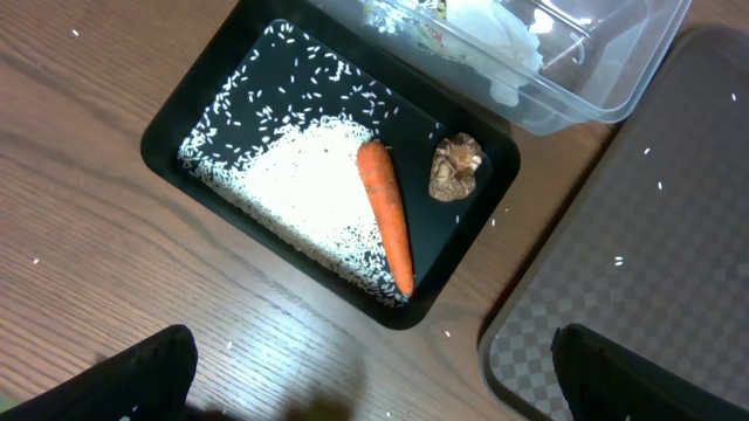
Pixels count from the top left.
Input: Could you work out how far sideways the hand needs to shift to line up with the shallow black tray at (442, 237)? I need it in millimeters.
Output: 60 to the right
Input: Is the shallow black tray at (442, 237) still farther away than 100 millimetres along the line the tool tip is pointing?
Output: Yes
Input: How far is the carrot at (372, 159) in front of your fingers, counting only the gripper's forward direction? I need it in millimeters. Just the number.
Output: 241
Input: Tell me if the tool tip is pointed at the carrot at (372, 159) with no more than 10 millimetres of miss.
Output: No
